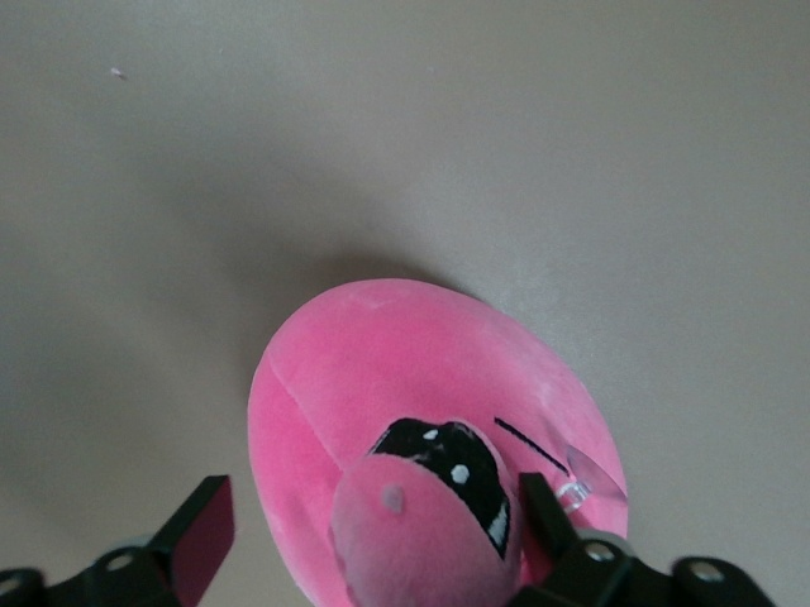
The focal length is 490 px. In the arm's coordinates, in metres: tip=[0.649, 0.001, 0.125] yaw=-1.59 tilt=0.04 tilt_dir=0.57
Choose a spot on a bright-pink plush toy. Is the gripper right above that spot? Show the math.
Bright-pink plush toy: pixel (406, 401)
Going straight down, the gripper lands at: (375, 483)
Offset right in the image ≈ 0.010 m
Offset up in the image ≈ 0.028 m
Image right, in the arm's axes = (cos(yaw), sin(yaw)) = (cos(-1.59), sin(-1.59)) = (-0.019, -1.000)
Image up, in the arm's axes = (-sin(yaw), cos(yaw)) = (1.000, -0.019)
Move = offset right × image right + offset up × image up = 0.010 × (-0.019, -1.000) + 0.028 × (1.000, -0.019) = (0.028, -0.011) m
Goal = tip + move = (0.649, 0.001) + (0.028, -0.011) = (0.677, -0.010) m
Distance to move = √(0.028² + (-0.011)²) = 0.030 m
Lined up (within 0.02 m)? 0.030 ≥ 0.02, so no
